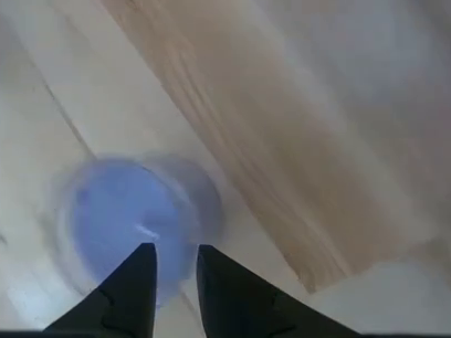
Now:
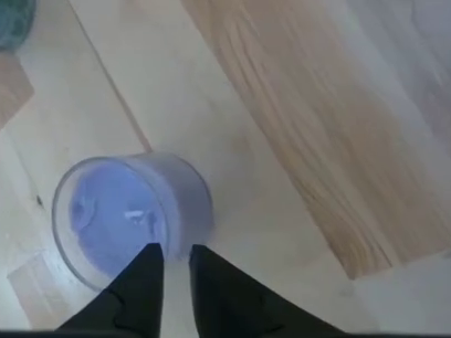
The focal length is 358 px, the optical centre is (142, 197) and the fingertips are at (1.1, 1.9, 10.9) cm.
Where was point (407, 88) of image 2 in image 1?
[344, 111]
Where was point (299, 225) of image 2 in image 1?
[257, 245]
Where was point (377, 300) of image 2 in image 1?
[337, 312]
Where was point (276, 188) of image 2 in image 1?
[232, 210]
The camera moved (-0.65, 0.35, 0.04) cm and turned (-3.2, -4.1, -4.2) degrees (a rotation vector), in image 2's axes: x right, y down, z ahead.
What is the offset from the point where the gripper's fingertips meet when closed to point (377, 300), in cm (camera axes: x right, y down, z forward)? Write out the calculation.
Same point in image 1: (337, 312)
Lens distortion: small, but the parallax is too slight for a reliable depth
Depth by eye ≈ 12.2 cm
Right of the camera = (x - centre x) * depth / focal length = (377 - 142) * 12.2 / 358 = 8.0 cm
Down from the camera = (y - centre y) * depth / focal length = (300 - 197) * 12.2 / 358 = 3.5 cm
From the fingertips = (right, down, depth) - fingertips = (8.0, 3.5, 12.2) - (1.1, 1.9, 10.9) = (6.9, 1.6, 1.3) cm
Between the fingers? no
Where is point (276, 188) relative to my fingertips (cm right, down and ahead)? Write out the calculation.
Same point in image 1: (232, 210)
Lens distortion: small
Without the rotation = (232, 210) rotated by (3.2, 4.1, 4.2) degrees = (259, 198)
Parallax in x = 259 - 276 = -17 px
Pixels from centre = 259 - 142 = 117 px
Depth = (focal length * move right - pixels from centre * move ahead) / parallax = (358 * (-0.65) - 117 * 0.04) / (-17) = (-232.7 - 4.68) / (-17) = -237.38 / (-17) = 14.0 cm
Right of the camera = (x - centre x) * depth / focal length = (276 - 142) * 14.0 / 358 = 5.2 cm
Down from the camera = (y - centre y) * depth / focal length = (188 - 197) * 14.0 / 358 = -0.4 cm
From the fingertips = (right, down, depth) - fingertips = (5.2, -0.4, 14.0) - (1.1, 1.9, 10.9) = (4.1, -2.3, 3.1) cm
Between the fingers? no
